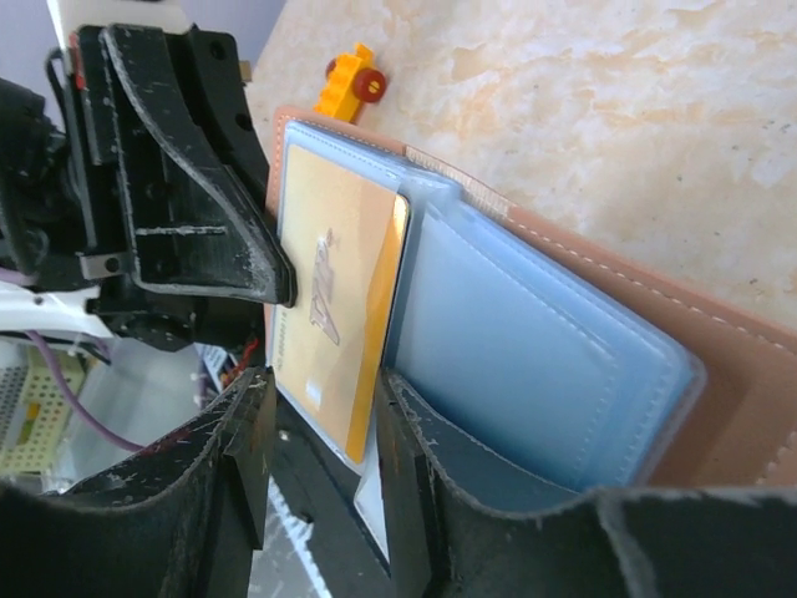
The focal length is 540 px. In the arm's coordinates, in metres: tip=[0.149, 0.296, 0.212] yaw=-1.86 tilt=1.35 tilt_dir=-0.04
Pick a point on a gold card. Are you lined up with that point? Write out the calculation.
Gold card: at (344, 217)
Spot straight below the gripper: (352, 383)
Gap right in the picture ≈ 0.018 m
Gap up in the picture ≈ 0.039 m
Picture right, in the arm's axes = (cos(yaw), sin(yaw)) = (cos(-1.86), sin(-1.86)) = (-0.285, -0.958)
Picture up, in the arm's axes = (-sin(yaw), cos(yaw)) = (0.958, -0.285)
Move = gap right × picture right + gap up × picture up = 0.018 × (-0.285, -0.958) + 0.039 × (0.958, -0.285) = (0.032, -0.028) m
New position = tip + move = (0.149, 0.296) + (0.032, -0.028) = (0.181, 0.268) m
Distance to move = √(0.032² + (-0.028)²) = 0.043 m
Lined up (within 0.02 m)? 0.043 ≥ 0.02, so no
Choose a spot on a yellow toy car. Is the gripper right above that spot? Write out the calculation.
Yellow toy car: at (355, 86)
Spot straight below the gripper: (352, 383)
Gap right in the picture ≈ -0.141 m
Gap up in the picture ≈ 0.300 m
Picture right, in the arm's axes = (cos(yaw), sin(yaw)) = (cos(-1.86), sin(-1.86)) = (-0.285, -0.958)
Picture up, in the arm's axes = (-sin(yaw), cos(yaw)) = (0.958, -0.285)
Move = gap right × picture right + gap up × picture up = -0.141 × (-0.285, -0.958) + 0.300 × (0.958, -0.285) = (0.328, 0.050) m
New position = tip + move = (0.149, 0.296) + (0.328, 0.050) = (0.477, 0.346) m
Distance to move = √(0.328² + 0.050²) = 0.332 m
Lined up (within 0.02 m)? 0.332 ≥ 0.02, so no
